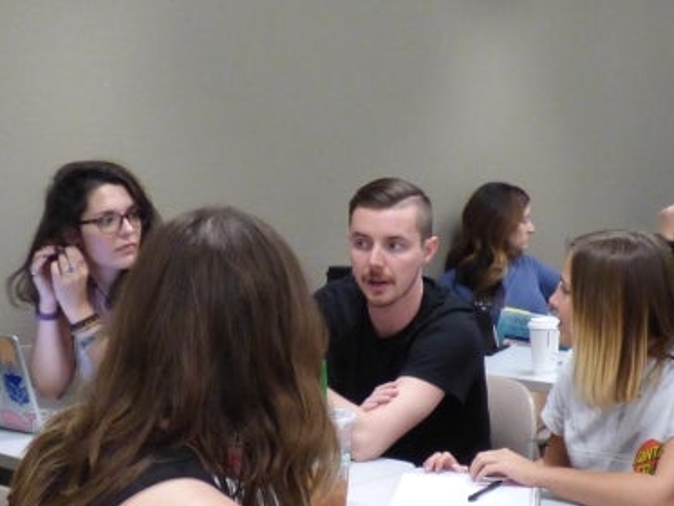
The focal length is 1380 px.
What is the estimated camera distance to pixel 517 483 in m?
2.49

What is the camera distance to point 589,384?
8.38 feet

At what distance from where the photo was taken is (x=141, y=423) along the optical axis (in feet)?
4.50

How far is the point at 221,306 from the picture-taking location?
1.39m

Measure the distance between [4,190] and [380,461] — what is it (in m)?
1.55

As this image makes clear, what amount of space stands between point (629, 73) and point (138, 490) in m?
5.13

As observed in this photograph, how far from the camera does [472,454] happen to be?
300cm

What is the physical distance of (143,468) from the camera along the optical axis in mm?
1322

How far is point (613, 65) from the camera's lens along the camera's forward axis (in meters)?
6.01

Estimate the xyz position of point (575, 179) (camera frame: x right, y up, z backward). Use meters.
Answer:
(1.01, 0.30, -5.88)

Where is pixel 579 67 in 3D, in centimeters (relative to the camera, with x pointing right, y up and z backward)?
(100, 76, -582)

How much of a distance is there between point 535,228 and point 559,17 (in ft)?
2.79

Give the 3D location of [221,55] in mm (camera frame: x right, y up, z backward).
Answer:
(-359, 607, -4379)

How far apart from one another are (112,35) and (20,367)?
1390 millimetres

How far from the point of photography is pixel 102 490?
51.7 inches

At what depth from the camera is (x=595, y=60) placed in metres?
5.91

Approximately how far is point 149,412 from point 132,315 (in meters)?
0.11
